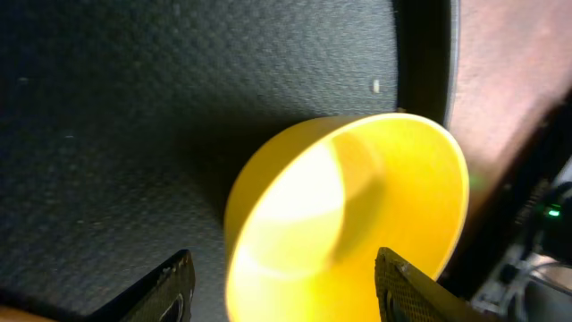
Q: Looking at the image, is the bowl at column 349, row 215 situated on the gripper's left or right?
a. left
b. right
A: b.
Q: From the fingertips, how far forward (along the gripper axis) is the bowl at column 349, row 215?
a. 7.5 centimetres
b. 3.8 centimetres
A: a.
